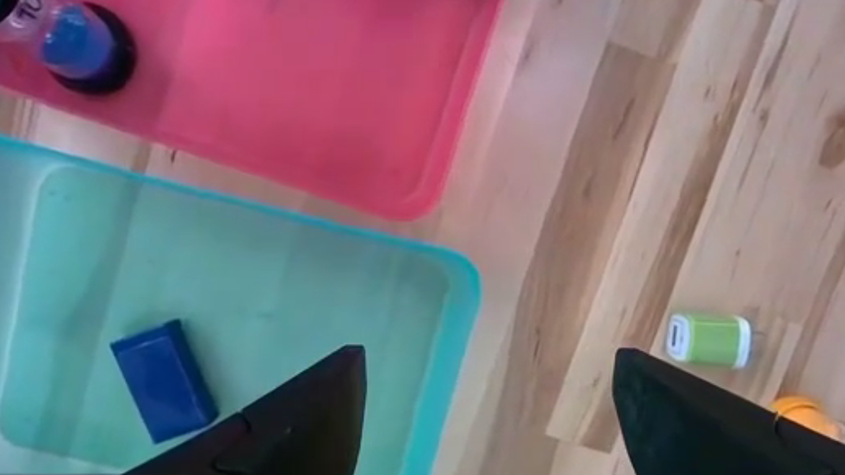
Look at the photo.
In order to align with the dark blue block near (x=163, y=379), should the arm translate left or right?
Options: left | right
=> left
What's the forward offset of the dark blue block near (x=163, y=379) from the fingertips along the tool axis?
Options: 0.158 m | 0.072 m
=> 0.158 m
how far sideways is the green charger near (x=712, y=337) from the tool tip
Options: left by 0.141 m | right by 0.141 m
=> right by 0.141 m
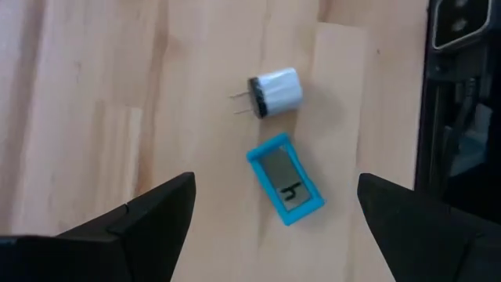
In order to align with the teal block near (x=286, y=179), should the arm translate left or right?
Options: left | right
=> right
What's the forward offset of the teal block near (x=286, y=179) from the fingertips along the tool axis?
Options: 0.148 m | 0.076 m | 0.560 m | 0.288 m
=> 0.076 m
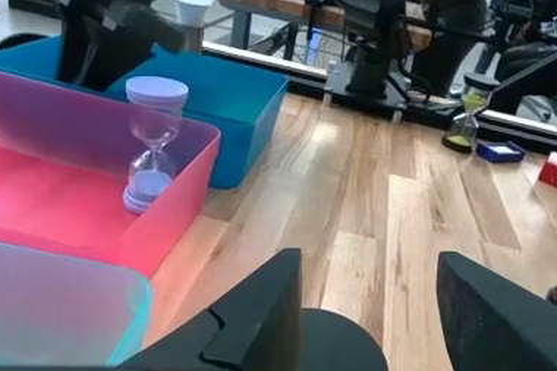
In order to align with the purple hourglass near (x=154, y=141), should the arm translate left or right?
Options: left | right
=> left
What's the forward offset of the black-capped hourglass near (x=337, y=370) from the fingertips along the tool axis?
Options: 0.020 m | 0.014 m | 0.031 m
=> 0.031 m
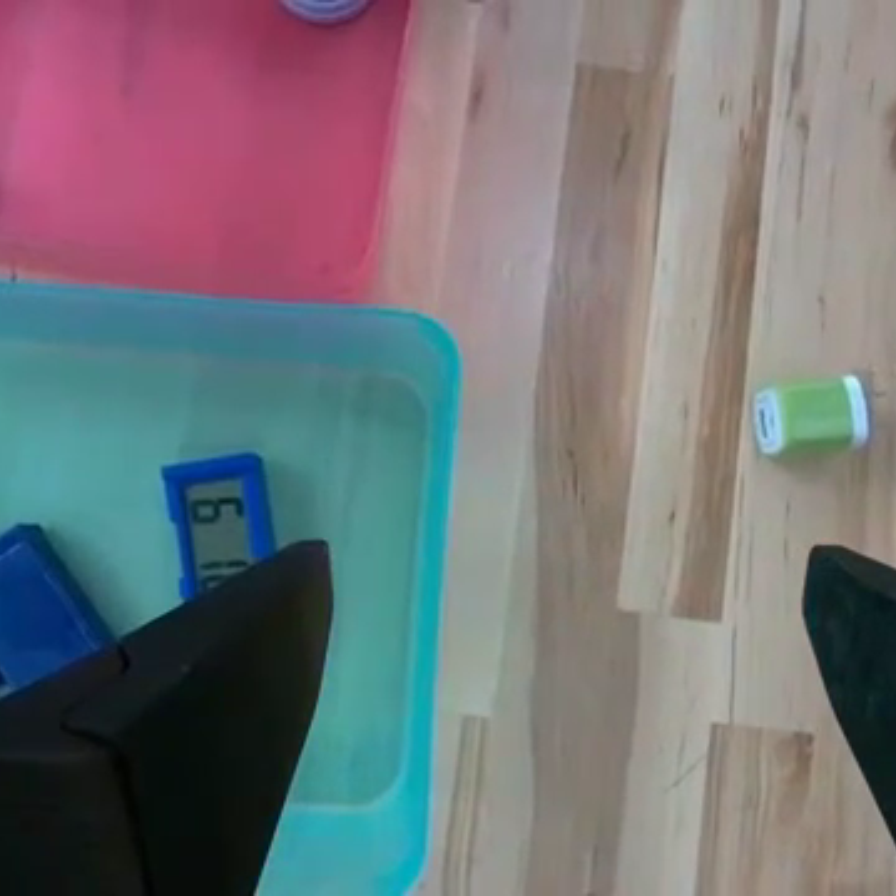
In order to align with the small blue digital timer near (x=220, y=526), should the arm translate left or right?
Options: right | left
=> left
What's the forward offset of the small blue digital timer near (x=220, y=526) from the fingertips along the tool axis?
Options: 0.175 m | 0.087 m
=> 0.175 m
